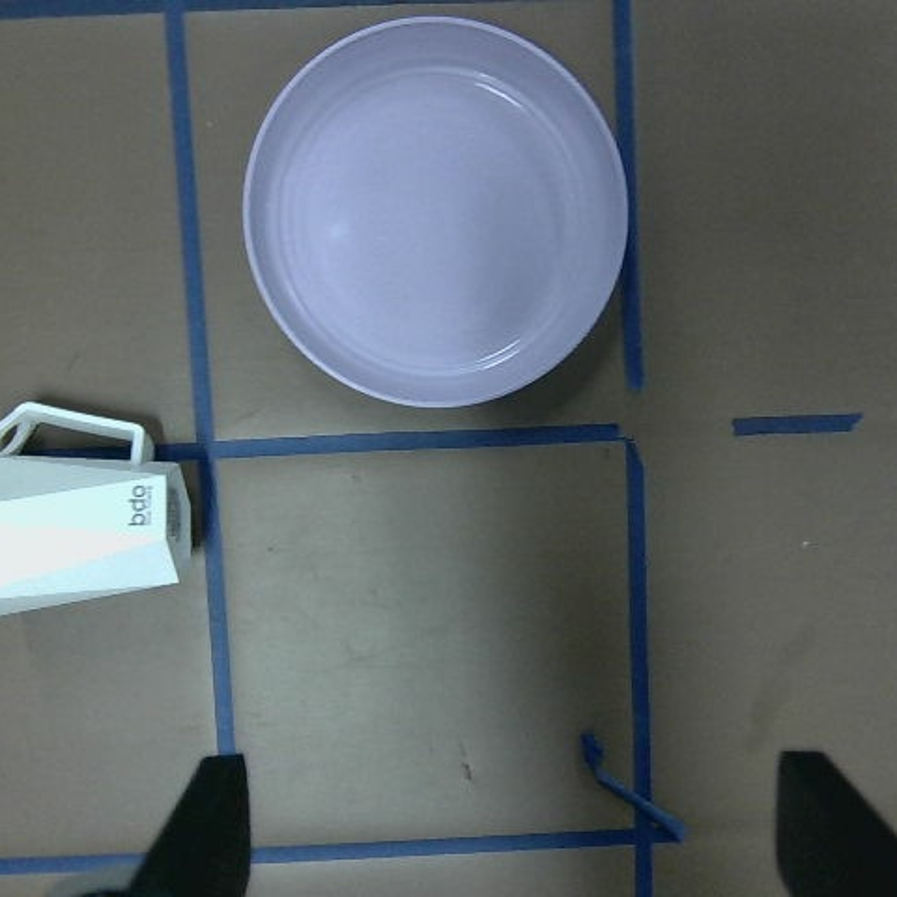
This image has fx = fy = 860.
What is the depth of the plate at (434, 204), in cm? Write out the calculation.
Actual span ≈ 20.1 cm
Opposite edges: (243, 212), (626, 212)
Apparent span = 626 - 243 = 383 px
Distance from the camera = focal length · actual span / apparent span = 860 · 20.1 / 383 = 45.1 cm
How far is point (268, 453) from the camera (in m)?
0.484
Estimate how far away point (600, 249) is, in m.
0.464
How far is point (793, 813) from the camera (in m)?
0.139
